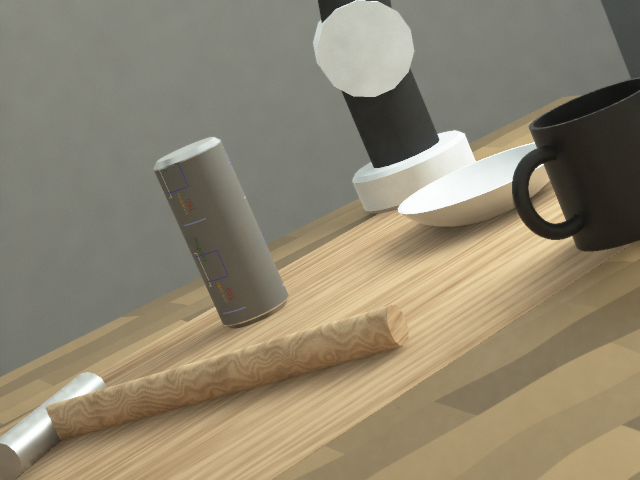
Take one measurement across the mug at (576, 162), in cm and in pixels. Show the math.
Actual size ≈ 9.7 cm
Edges: (576, 98), (576, 246)
Size in the image = 246 − 98 = 148 px
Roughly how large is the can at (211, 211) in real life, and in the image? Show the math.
Actual size ≈ 13.7 cm
Edges: (183, 147), (260, 320)
Size in the image = √((260 − 183)² + (320 − 147)²) = 189 px
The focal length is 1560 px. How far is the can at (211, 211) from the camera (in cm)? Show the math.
Distance from the camera = focal length × actual size / size in the image = 1560 × 13.7 / 189 = 113.1 cm
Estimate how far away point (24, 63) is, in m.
4.525
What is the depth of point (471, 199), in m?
1.101
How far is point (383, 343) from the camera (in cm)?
89.8
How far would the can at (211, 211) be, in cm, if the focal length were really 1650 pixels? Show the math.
Distance from the camera = focal length × actual size / size in the image = 1650 × 13.7 / 189 = 119.6 cm
